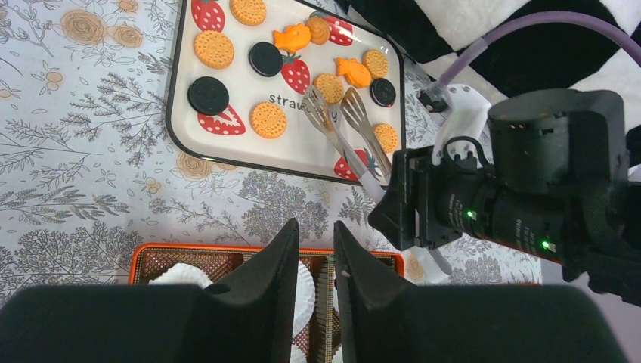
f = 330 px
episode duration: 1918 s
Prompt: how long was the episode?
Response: 1918 s

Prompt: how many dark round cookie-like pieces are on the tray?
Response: three

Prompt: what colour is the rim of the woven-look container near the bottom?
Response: The rim is orange.

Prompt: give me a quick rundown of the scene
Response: A robot arm is reaching over a tray with a strawberry print that holds round cracker- and cookie-like pieces, a few fish shapes and some metal utensils. Below it is a brown woven-look container with white round items inside, partly hidden by the camera's own gripper. Everything sits on a floral-patterned surface, with a black and white fluffy fabric at the top right.

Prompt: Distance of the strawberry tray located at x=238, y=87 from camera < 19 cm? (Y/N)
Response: N

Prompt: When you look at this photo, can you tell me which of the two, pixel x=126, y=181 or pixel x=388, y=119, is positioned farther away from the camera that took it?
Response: pixel x=388, y=119

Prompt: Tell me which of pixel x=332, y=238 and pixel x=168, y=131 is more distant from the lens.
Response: pixel x=332, y=238

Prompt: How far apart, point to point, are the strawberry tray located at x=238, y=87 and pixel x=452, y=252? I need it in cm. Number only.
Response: 44.2

